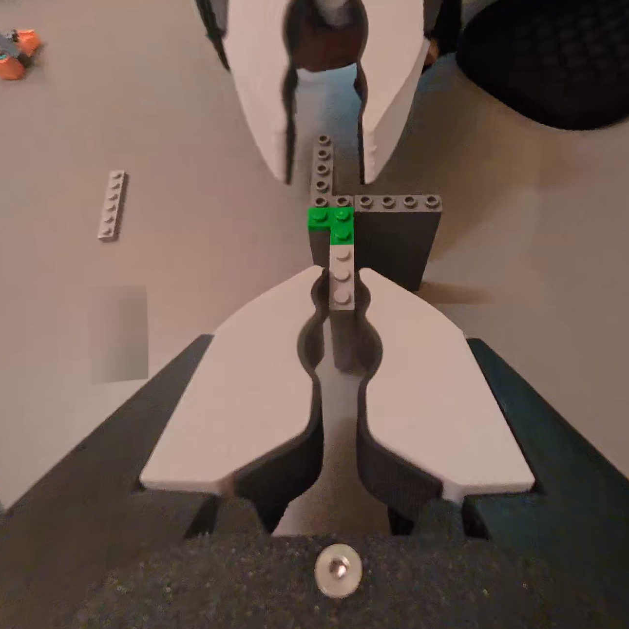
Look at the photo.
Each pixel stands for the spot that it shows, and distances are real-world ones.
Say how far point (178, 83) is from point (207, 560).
~30.5 centimetres
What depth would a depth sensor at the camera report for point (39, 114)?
~27.0 centimetres
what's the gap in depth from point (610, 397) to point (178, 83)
~11.2 centimetres
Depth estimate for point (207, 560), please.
~5.2 centimetres
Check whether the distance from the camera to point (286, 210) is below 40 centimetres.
yep
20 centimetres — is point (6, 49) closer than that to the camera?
nope
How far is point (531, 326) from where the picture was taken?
~18.0 centimetres
